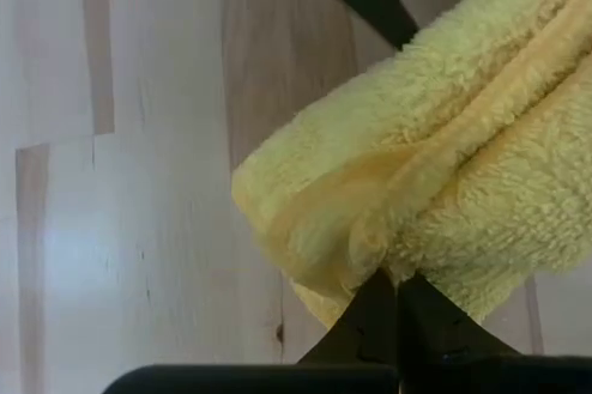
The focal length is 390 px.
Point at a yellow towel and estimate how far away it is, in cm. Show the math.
Location: (472, 163)
Edges: (430, 28), (585, 254)
Size in the image = √((585 - 430)² + (254 - 28)²) = 274 px
Actual size ≈ 7.1 cm
Distance = focal length × actual size / size in the image = 390 × 7.1 / 274 = 10.1 cm
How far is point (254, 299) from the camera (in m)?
0.12
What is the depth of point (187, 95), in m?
0.12
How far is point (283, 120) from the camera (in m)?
0.12
